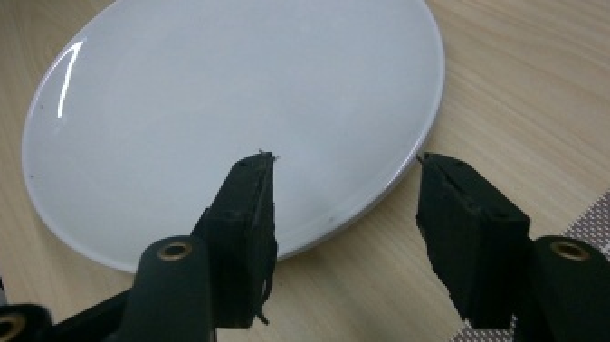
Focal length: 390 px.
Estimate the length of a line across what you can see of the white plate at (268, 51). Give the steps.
Real span ~ 19.4 cm
Opposite edges: (27, 123), (441, 88)
Apparent span = sqrt((441 - 27)**2 + (123 - 88)**2) = 415 px
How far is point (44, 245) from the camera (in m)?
0.180
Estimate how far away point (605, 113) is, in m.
0.168
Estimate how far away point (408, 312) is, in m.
0.139
